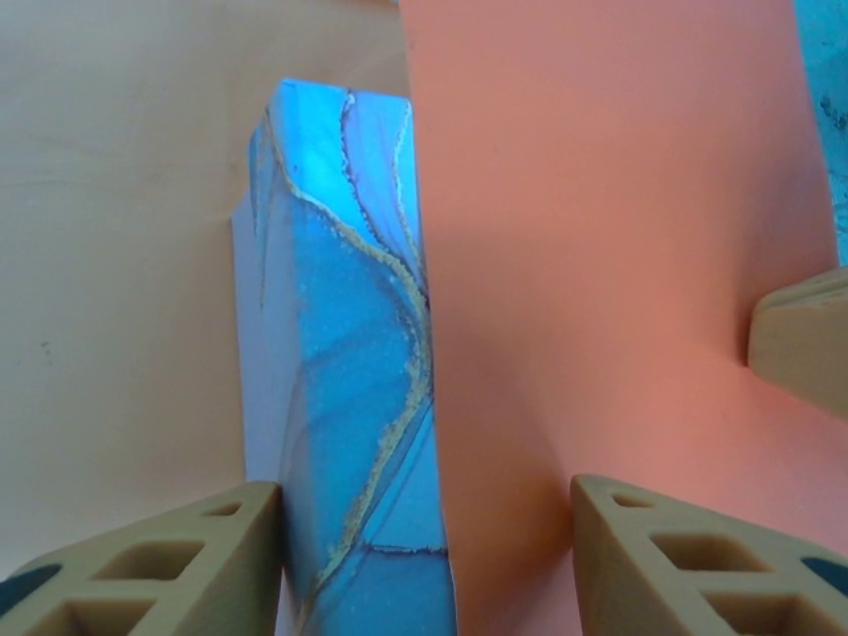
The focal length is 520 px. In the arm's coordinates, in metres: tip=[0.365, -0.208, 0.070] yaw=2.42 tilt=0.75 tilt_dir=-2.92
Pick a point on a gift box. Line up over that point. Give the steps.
Gift box: at (337, 398)
Going straight down, the gripper lands at: (423, 503)
Error right in the image ≈ -0.024 m
Error up in the image ≈ 0.019 m
Image right, in the arm's axes = (cos(yaw), sin(yaw)) = (cos(2.42), sin(2.42)) = (-0.751, 0.661)
Image up, in the arm's axes = (-sin(yaw), cos(yaw)) = (-0.661, -0.751)
Move = error right × image right + error up × image up = -0.024 × (-0.751, 0.661) + 0.019 × (-0.661, -0.751) = (0.005, -0.030) m
Target = tip + move = (0.365, -0.208) + (0.005, -0.030) = (0.370, -0.238) m
Length of the move = √(0.005² + (-0.030)²) = 0.030 m
Lined up before the move (within 0.02 m)? 0.030 ≥ 0.02, so no
